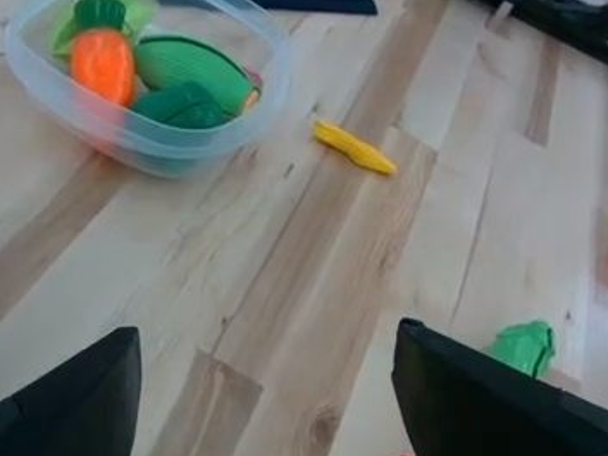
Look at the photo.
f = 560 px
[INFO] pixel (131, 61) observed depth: 33.8 cm
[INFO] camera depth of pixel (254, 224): 35.6 cm
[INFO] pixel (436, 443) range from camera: 9.2 cm
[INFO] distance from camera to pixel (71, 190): 31.8 cm
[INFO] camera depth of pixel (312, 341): 32.1 cm
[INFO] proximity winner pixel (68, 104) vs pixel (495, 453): pixel (495, 453)
